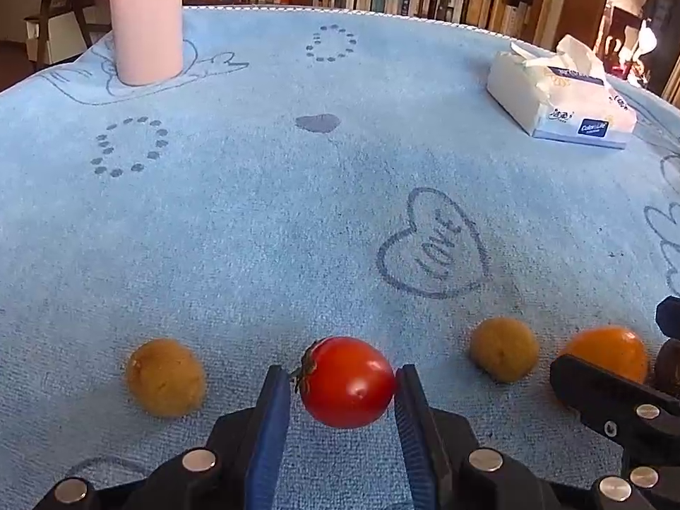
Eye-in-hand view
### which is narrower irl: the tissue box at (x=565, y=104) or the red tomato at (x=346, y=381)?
the red tomato

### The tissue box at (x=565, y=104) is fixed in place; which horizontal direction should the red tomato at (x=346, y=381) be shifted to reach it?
right

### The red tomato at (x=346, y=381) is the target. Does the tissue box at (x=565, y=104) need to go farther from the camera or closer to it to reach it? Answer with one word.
closer

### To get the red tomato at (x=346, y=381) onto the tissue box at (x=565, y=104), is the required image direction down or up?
up

